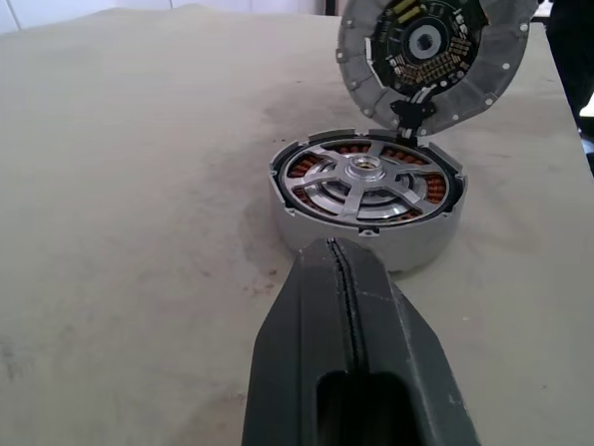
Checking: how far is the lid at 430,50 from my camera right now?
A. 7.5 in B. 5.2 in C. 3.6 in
A
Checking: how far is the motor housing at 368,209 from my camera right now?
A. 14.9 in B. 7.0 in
B
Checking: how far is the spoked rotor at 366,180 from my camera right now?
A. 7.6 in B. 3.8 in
A
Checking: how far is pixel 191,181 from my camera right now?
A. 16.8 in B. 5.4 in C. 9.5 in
C
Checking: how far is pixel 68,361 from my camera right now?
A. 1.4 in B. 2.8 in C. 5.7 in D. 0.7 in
C
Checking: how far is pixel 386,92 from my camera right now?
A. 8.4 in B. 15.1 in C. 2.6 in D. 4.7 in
A
